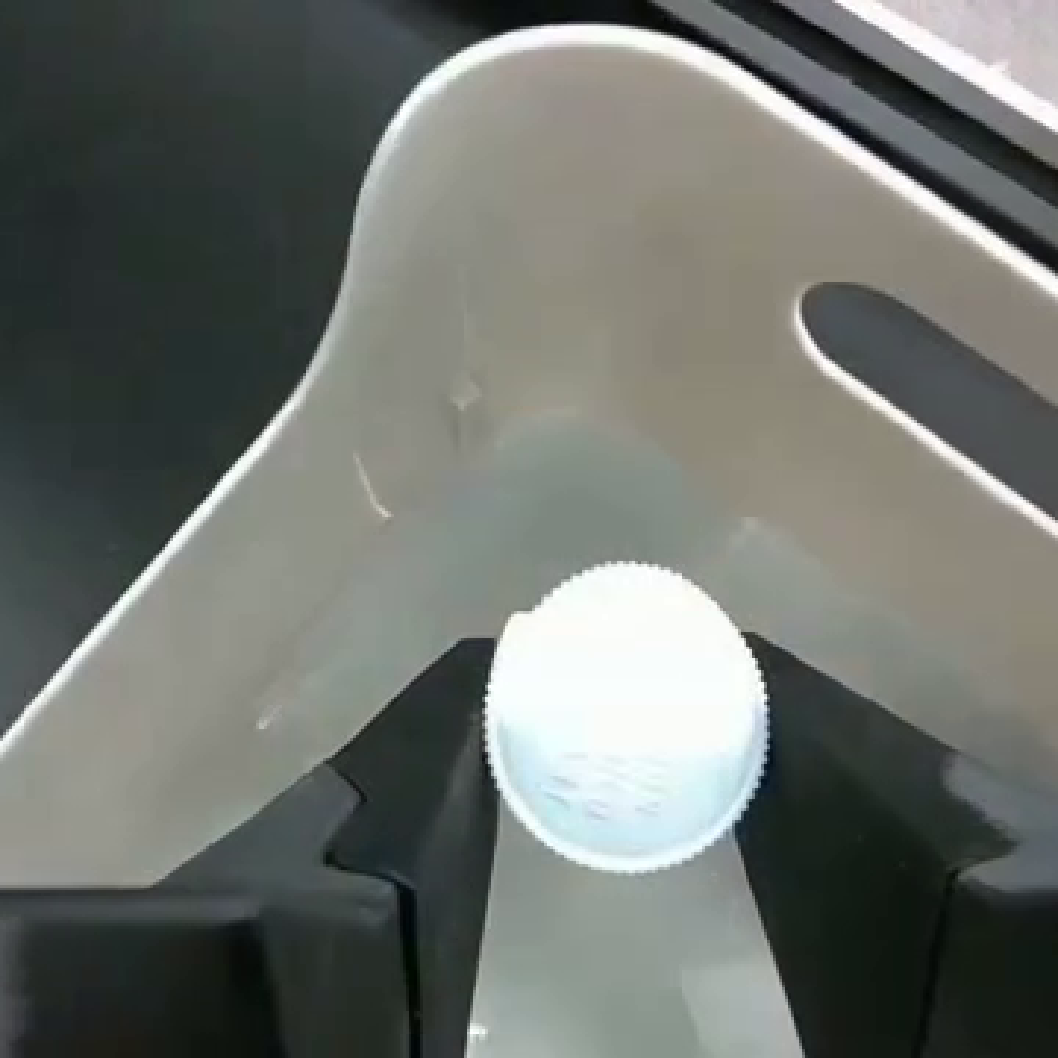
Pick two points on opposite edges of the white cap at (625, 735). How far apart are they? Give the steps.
Physical size ~ 2.9 cm
Endpoints: (625, 565), (625, 871)
Size in the image = 871 - 565 = 306 px
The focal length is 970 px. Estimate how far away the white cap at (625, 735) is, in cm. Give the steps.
Distance = focal length * physical size / size in the image = 970 * 2.9 / 306 = 9.2 cm
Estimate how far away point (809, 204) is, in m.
0.094
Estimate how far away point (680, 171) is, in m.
0.098
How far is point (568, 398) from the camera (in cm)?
15.6
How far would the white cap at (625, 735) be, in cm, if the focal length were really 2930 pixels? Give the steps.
Distance = focal length * physical size / size in the image = 2930 * 2.9 / 306 = 27.8 cm
